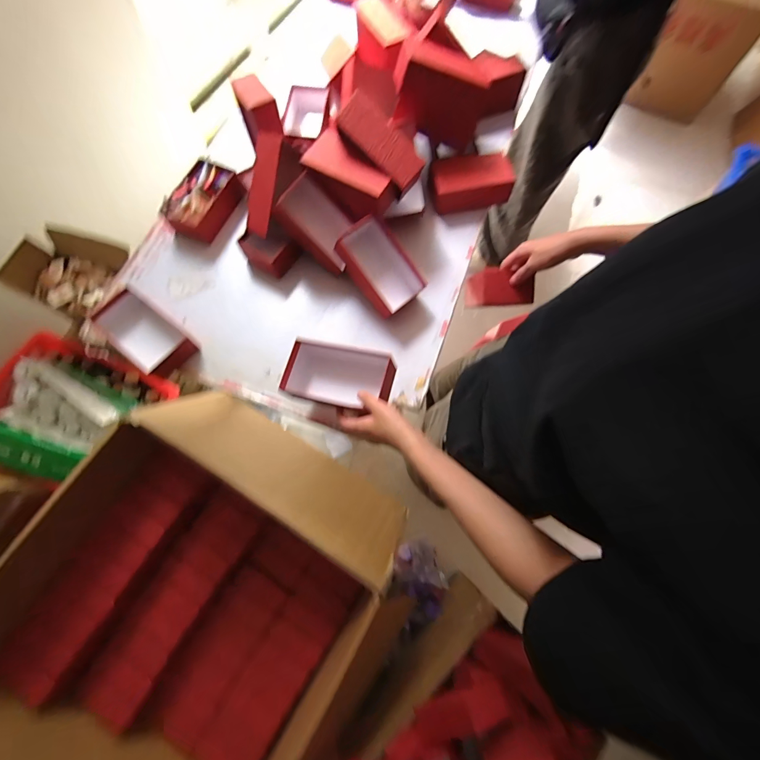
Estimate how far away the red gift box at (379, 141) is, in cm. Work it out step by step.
Edges: (343, 106), (418, 178)
Actual span ≈ 18.1 cm
Span in the image = sqrt((418 - 343)^2 + (178 - 106)^2) = 104 px
Focal length ≈ 360 px
Depth = focal length * actual span / span in the image = 360 * 18.1 / 104 = 62.7 cm
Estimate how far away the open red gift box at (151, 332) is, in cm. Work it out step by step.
Edges: (106, 302), (181, 366)
Actual span ≈ 17.4 cm
Span in the image = sqrt((181 - 106)^2 + (366 - 302)^2) = 99 px
Depth = focal length * actual span / span in the image = 360 * 17.4 / 99 = 63.3 cm
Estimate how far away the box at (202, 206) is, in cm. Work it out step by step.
Edges: (225, 167), (179, 234)
Actual span ≈ 16.4 cm
Span in the image = sqrt((225 - 179)^2 + (234 - 167)^2) = 81 px
Depth = focal length * actual span / span in the image = 360 * 16.4 / 81 = 72.9 cm
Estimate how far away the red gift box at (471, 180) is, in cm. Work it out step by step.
Edges: (428, 188), (514, 175)
Actual span ≈ 18.0 cm
Span in the image = sqrt((514 - 428)^2 + (188 - 175)^2) = 87 px
Depth = focal length * actual span / span in the image = 360 * 18.0 / 87 = 74.5 cm
